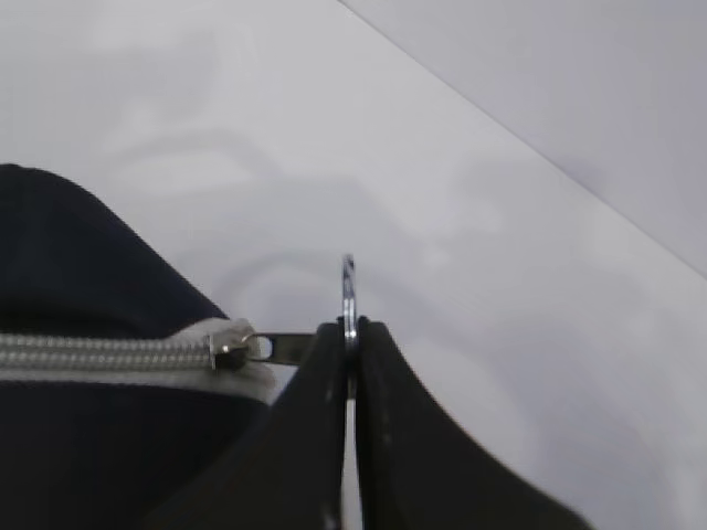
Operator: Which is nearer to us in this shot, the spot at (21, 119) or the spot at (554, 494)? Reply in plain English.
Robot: Between the spot at (21, 119) and the spot at (554, 494), the one closer to the camera is the spot at (554, 494).
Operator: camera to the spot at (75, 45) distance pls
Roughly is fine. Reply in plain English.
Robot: The z-distance from the camera to the spot at (75, 45) is 445 mm.
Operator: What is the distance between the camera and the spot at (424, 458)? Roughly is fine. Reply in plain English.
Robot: The camera sees the spot at (424, 458) at a depth of 70 mm.
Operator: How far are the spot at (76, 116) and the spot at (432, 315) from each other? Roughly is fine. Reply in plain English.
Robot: The distance from the spot at (76, 116) to the spot at (432, 315) is 296 mm.
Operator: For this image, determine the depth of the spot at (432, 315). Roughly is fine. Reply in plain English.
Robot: The estimated depth of the spot at (432, 315) from the camera is 348 mm.
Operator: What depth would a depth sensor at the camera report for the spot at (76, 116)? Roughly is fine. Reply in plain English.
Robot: The z-distance from the camera to the spot at (76, 116) is 402 mm.
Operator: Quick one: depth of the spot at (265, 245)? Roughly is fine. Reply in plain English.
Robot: In this image, the depth of the spot at (265, 245) is roughly 368 mm.
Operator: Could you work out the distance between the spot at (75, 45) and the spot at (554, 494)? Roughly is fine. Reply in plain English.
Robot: A string stretched from the spot at (75, 45) to the spot at (554, 494) would measure 471 mm.
